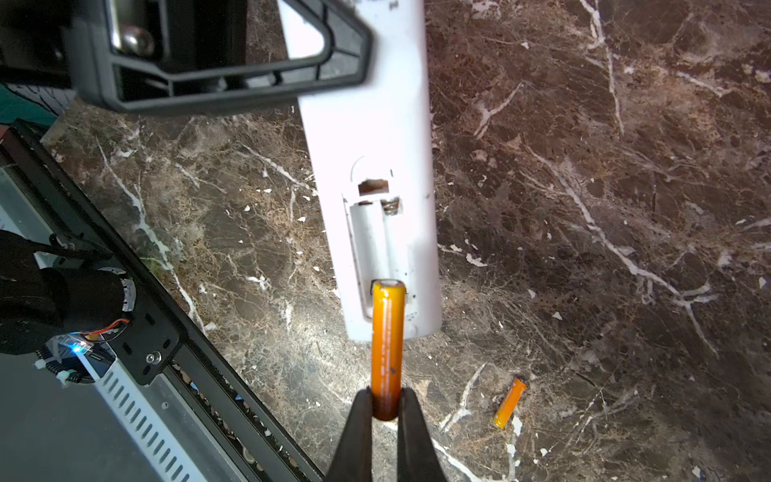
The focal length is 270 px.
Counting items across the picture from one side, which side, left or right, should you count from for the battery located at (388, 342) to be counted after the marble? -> Right.
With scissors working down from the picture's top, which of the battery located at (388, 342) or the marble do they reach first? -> The marble.
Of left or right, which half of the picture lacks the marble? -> Left.
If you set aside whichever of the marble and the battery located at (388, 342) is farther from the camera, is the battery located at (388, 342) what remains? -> Yes.
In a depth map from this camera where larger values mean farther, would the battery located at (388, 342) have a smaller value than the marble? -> Yes.
